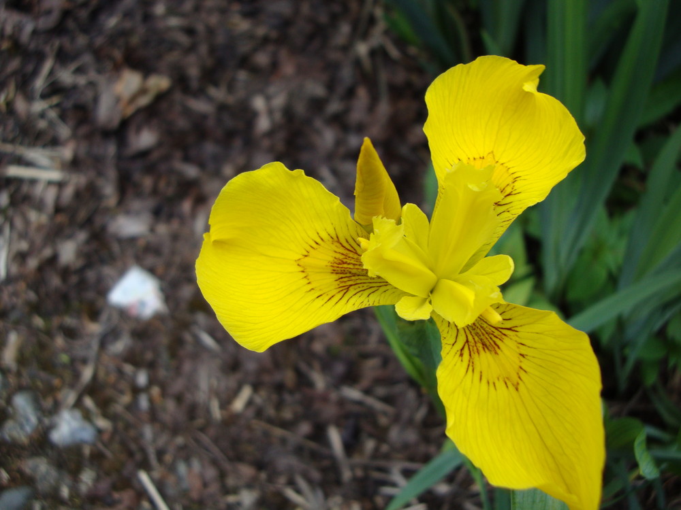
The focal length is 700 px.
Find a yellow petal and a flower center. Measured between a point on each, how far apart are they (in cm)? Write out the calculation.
Yellow petal: at (282, 258), depth: about 16.9 cm
Flower center: at (442, 251), depth: about 16.8 cm
Difference across the image: about 3.9 cm
Depth difference = 16.9 - 16.8 = 0.1 cm
Total distance = sqrt(difference across the image^2 + depth difference^2) = sqrt(3.9^2 + 0.1^2) = 3.9 cm
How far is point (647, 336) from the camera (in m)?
0.220
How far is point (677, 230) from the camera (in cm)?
19.8
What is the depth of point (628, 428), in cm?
18.8
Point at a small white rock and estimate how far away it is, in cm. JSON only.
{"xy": [137, 294], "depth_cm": 28.7}
